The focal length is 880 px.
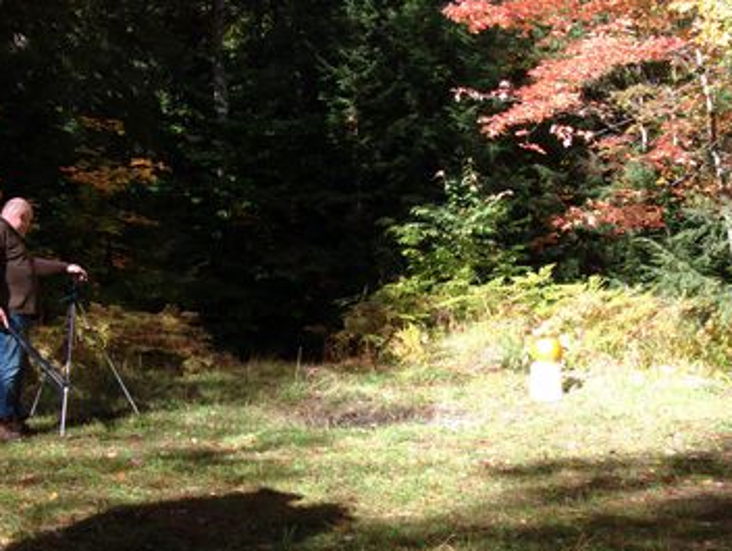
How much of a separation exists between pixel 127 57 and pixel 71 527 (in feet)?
35.7

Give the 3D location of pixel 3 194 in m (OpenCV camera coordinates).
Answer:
(-5.19, -1.16, 12.41)

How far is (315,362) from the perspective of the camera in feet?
44.2

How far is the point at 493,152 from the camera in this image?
1527 cm

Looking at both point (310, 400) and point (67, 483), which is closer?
point (67, 483)

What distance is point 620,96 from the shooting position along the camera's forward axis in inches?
509

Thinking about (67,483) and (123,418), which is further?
(123,418)

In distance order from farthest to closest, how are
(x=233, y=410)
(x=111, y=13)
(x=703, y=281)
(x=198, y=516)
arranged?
1. (x=111, y=13)
2. (x=703, y=281)
3. (x=233, y=410)
4. (x=198, y=516)

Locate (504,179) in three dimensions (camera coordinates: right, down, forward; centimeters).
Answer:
(243, -168, 1541)

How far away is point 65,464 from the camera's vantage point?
565cm

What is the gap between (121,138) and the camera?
14.2m

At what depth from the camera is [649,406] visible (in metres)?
7.82

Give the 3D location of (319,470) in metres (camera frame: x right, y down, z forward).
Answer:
(-0.30, 1.27, 5.69)

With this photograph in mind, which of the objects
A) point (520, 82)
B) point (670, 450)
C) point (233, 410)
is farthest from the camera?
point (520, 82)

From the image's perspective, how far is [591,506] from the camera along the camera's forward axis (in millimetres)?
4933

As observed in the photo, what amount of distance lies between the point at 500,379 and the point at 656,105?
527 cm

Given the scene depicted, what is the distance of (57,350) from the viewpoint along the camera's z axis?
9848 mm

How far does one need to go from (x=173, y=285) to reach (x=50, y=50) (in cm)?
382

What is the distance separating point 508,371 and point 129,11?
28.7ft

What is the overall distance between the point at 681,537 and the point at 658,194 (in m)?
10.2

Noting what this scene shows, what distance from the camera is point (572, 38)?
47.7 ft

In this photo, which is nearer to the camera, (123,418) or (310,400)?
(123,418)

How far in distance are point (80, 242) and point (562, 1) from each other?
8.42 m
